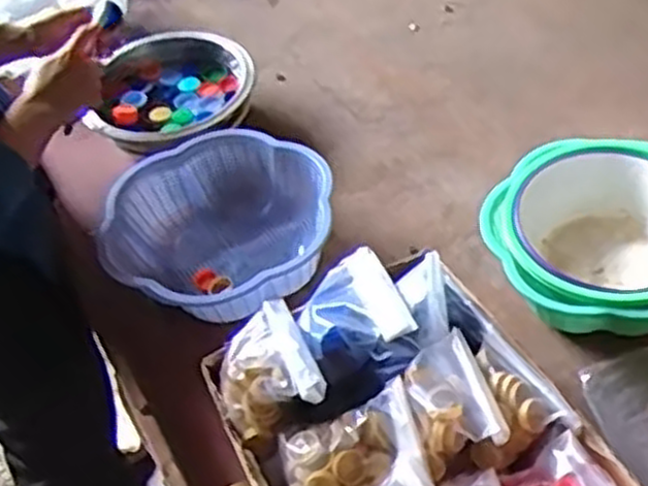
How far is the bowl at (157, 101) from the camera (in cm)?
106.5
